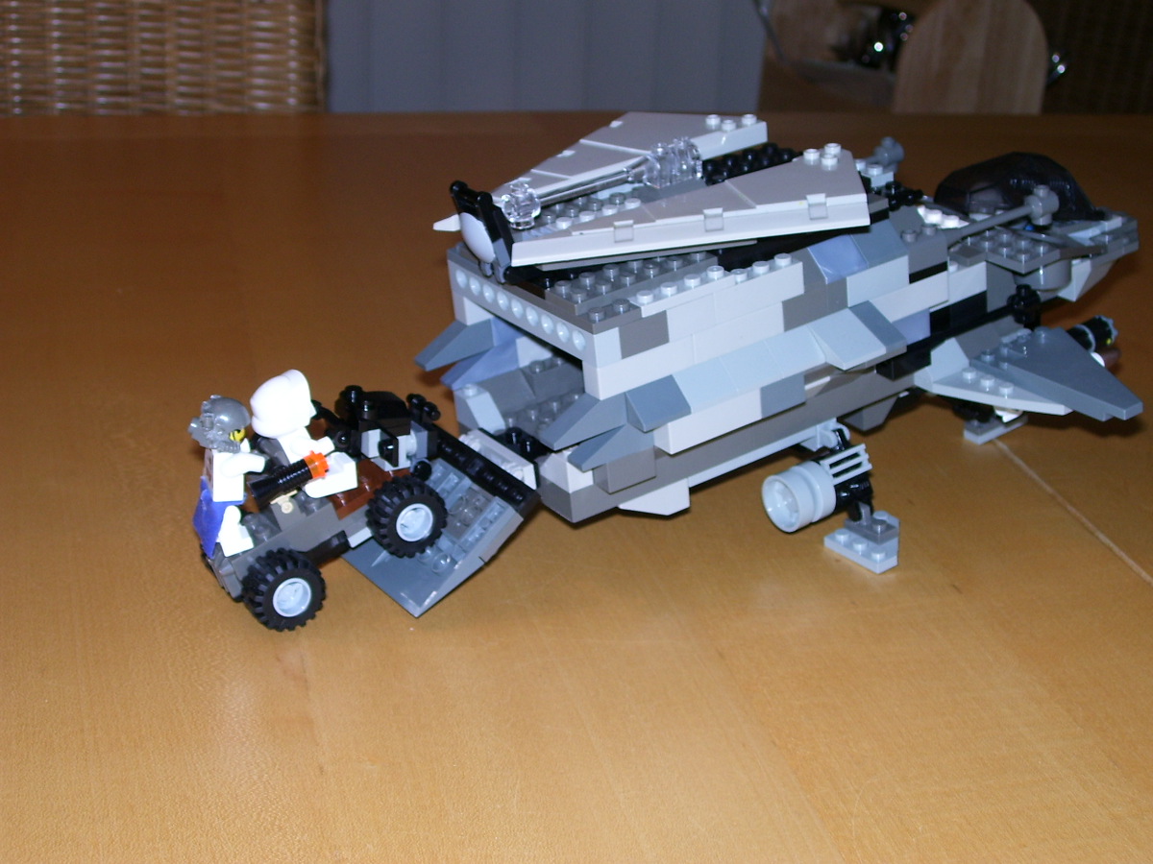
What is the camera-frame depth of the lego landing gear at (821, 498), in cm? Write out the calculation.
Edges: (802, 462), (883, 571)
Actual size parallel to the image plane ≈ 4.1 cm
Size in pixels = √((883 − 802)² + (571 − 462)²) = 136 px
Focal length ≈ 1860 px
Depth = focal length × actual size ÷ size in pixels = 1860 × 4.1 ÷ 136 = 56.1 cm
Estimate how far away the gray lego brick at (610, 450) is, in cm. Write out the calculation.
Edges: (569, 461), (650, 432)
Actual size parallel to the image plane ≈ 2.4 cm
Size in pixels = √((650 − 569)² + (461 − 432)²) = 86 px
Depth = focal length × actual size ÷ size in pixels = 1860 × 2.4 ÷ 86 = 51.9 cm
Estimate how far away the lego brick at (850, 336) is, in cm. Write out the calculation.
Edges: (825, 359), (895, 328)
Actual size parallel to the image plane ≈ 2.2 cm
Size in pixels = √((895 − 825)² + (359 − 328)²) = 77 px
Depth = focal length × actual size ÷ size in pixels = 1860 × 2.2 ÷ 77 = 53.1 cm
